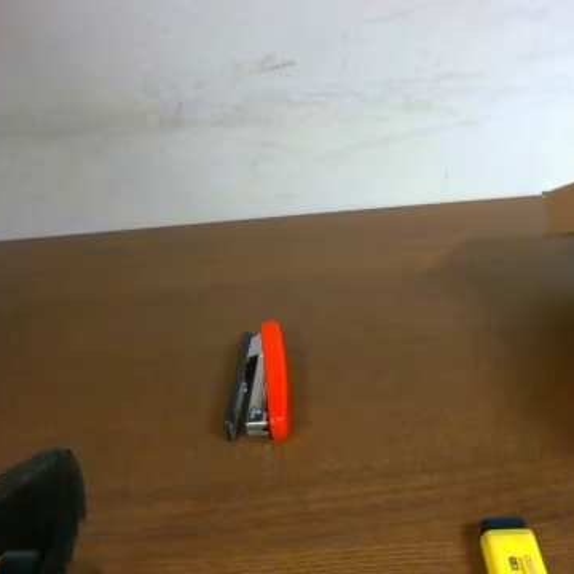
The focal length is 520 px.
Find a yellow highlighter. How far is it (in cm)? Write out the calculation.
Position in the image: (509, 547)
Edge pixels: (482, 546), (538, 546)
Size in pixels = 538 - 482 = 56 px
Actual size ≈ 2.6 cm
Depth = focal length × actual size / size in pixels = 520 × 2.6 / 56 = 24.1 cm
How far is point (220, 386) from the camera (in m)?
0.37
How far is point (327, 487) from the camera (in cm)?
29.2
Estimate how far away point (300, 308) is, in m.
0.45
